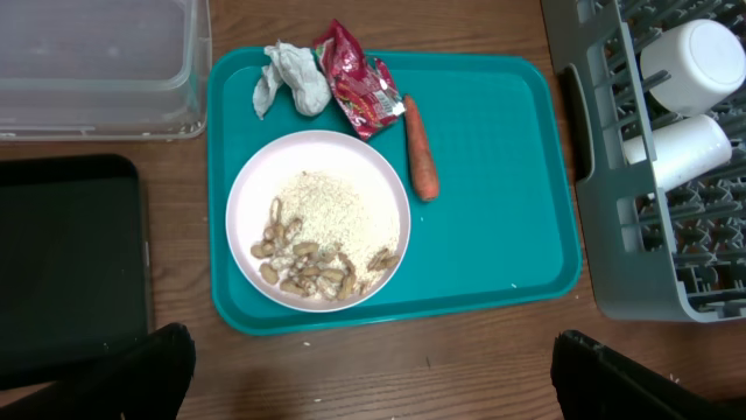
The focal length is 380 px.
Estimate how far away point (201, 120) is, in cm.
39.1
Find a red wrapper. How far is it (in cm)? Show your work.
Pixel: (361, 82)
Edge pixels: (327, 31), (388, 125)
Span in the image = √((388 − 327)² + (125 − 31)²) = 112 px
Actual span ≈ 12.1 cm
Depth = focal length × actual span / span in the image = 380 × 12.1 / 112 = 41.1 cm
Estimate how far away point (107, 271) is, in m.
0.349
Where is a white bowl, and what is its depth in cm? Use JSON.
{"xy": [309, 151], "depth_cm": 40.3}
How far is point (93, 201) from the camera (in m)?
0.358
